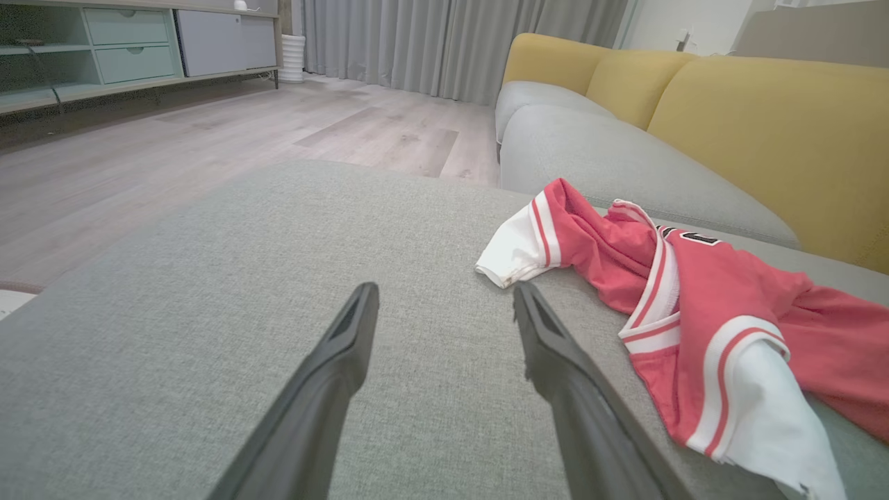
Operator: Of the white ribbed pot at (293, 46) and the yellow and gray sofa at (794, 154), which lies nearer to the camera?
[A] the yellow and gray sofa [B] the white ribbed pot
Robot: A
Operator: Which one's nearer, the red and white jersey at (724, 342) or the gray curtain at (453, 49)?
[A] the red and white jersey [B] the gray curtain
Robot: A
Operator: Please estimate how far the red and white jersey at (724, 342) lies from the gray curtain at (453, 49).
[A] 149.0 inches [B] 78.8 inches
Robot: A
